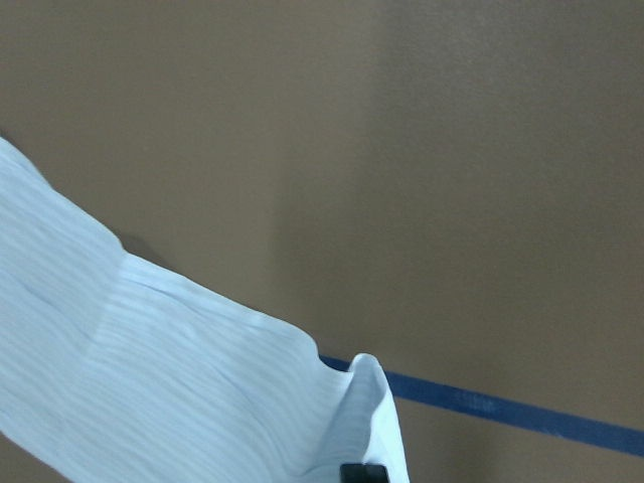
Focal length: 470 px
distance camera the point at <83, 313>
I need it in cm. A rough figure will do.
22 cm

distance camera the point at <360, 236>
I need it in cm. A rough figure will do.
19 cm

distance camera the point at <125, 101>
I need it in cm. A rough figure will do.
21 cm

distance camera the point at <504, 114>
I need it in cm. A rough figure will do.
18 cm

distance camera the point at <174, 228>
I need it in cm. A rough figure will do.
21 cm

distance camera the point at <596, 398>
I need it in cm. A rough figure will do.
18 cm

